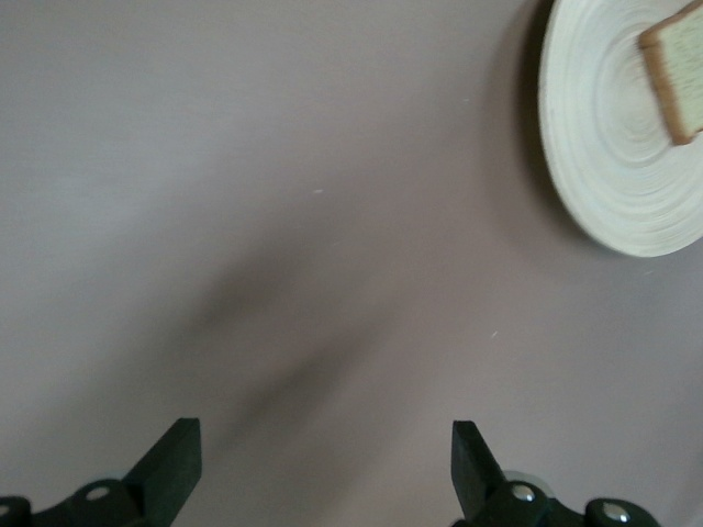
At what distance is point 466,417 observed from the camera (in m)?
0.397

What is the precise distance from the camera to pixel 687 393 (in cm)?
51.7

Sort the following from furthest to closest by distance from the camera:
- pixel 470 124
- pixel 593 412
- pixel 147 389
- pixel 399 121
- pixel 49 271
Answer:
1. pixel 593 412
2. pixel 470 124
3. pixel 399 121
4. pixel 147 389
5. pixel 49 271

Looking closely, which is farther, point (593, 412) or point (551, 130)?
point (593, 412)

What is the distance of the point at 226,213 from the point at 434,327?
0.196m

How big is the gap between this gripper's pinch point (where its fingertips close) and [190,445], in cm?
5.0

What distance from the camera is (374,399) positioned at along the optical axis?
35.7cm

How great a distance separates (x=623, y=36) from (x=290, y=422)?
0.438m

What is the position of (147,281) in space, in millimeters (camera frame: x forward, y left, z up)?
(281, 137, -9)

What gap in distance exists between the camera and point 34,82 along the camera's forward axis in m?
0.244

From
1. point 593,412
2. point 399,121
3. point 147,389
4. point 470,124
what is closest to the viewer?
point 147,389

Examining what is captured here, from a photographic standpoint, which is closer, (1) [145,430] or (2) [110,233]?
(2) [110,233]

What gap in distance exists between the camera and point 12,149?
0.245 m

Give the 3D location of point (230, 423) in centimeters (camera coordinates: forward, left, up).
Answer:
(31.4, 9.2, -11.5)

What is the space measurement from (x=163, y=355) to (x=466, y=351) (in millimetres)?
252

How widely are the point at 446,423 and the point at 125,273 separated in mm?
294

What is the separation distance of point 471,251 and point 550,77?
0.151 m

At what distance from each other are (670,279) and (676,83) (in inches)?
8.30

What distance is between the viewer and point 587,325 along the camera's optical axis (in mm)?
438

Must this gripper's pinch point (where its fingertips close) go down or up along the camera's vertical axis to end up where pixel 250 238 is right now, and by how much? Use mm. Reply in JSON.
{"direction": "up", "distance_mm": 83}

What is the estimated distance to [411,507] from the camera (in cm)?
38.8

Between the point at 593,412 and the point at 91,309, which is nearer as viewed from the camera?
the point at 91,309

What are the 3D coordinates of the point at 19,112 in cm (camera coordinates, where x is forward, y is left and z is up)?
(24.4, 19.4, 9.0)

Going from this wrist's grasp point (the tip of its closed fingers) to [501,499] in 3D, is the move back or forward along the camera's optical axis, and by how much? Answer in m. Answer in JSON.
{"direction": "back", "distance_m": 0.062}

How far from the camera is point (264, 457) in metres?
0.328

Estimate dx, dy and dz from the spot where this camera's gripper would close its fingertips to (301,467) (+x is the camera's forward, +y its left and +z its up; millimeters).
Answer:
(177, 33, -98)

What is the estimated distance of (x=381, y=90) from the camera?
0.321 metres
